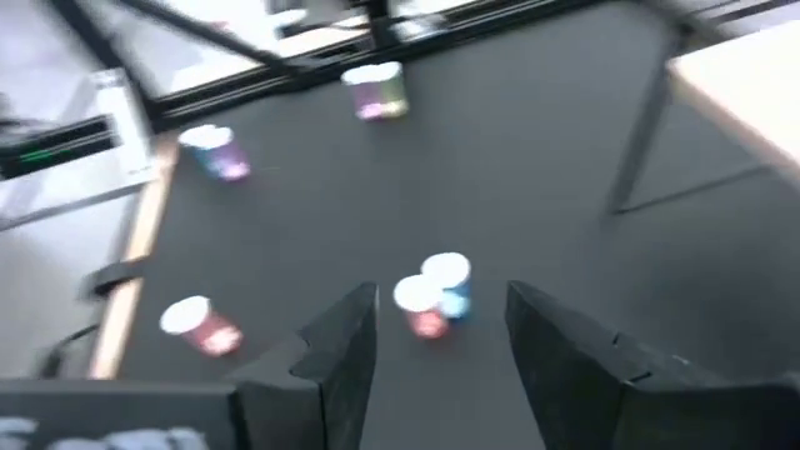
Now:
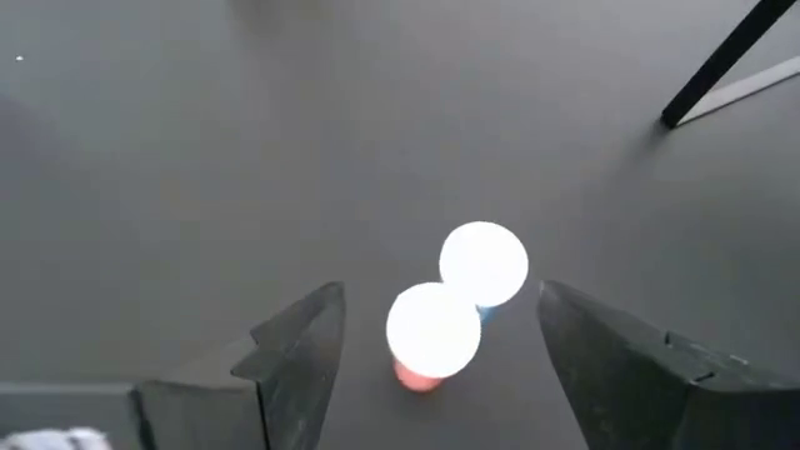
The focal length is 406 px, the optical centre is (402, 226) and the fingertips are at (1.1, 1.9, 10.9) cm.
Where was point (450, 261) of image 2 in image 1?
[427, 267]
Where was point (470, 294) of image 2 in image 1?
[438, 282]
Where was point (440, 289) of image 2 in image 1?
[423, 278]
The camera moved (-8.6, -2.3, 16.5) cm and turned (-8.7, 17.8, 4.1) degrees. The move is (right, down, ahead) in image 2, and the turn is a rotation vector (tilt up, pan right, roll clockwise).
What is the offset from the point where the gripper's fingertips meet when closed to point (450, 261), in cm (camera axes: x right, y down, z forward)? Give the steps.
Same point in image 1: (427, 267)
Lens distortion: small
With the camera's turn undone = (427, 267) rotated by (8.7, -17.8, -4.1) degrees = (299, 208)
Shift in x = 299 - 450 = -151 px
Pixels from centre = 299 - 402 = -103 px
Depth = (focal length * move right - pixels from centre * move ahead) / shift = (406 * (-8.6) - (-103) * 16.5) / (-151) = (-3491.6 - (-1699.5)) / (-151) = -1792.1 / (-151) = 11.9 cm
Right of the camera = (x - centre x) * depth / focal length = (450 - 402) * 11.9 / 406 = 1.4 cm
Down from the camera = (y - centre y) * depth / focal length = (261 - 226) * 11.9 / 406 = 1.0 cm
From the fingertips = (right, down, depth) - fingertips = (1.4, 1.0, 11.9) - (1.1, 1.9, 10.9) = (0.3, -0.9, 1.0) cm
Would closing now pinch that exact spot? maybe
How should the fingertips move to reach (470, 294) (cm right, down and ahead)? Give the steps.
Same point in image 1: (438, 282)
Lens distortion: small
With the camera's turn undone = (438, 282) rotated by (8.7, -17.8, -4.1) degrees = (312, 222)
Shift in x = 312 - 470 = -158 px
Pixels from centre = 312 - 402 = -90 px
Depth = (focal length * move right - pixels from centre * move ahead) / shift = (406 * (-8.6) - (-90) * 16.5) / (-158) = (-3491.6 - (-1485)) / (-158) = -2006.6 / (-158) = 12.7 cm
Right of the camera = (x - centre x) * depth / focal length = (470 - 402) * 12.7 / 406 = 2.1 cm
Down from the camera = (y - centre y) * depth / focal length = (294 - 226) * 12.7 / 406 = 2.1 cm
From the fingertips = (right, down, depth) - fingertips = (2.1, 2.1, 12.7) - (1.1, 1.9, 10.9) = (1.0, 0.2, 1.8) cm
Would closing now pinch that exact spot? no
